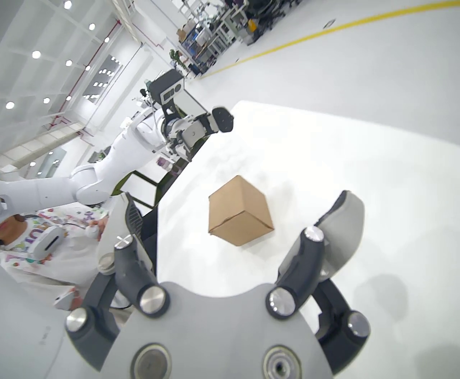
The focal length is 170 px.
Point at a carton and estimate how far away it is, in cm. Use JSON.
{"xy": [239, 212], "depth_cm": 25.8}
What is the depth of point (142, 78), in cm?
470.6
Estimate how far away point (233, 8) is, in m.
2.582
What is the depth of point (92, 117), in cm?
477.3
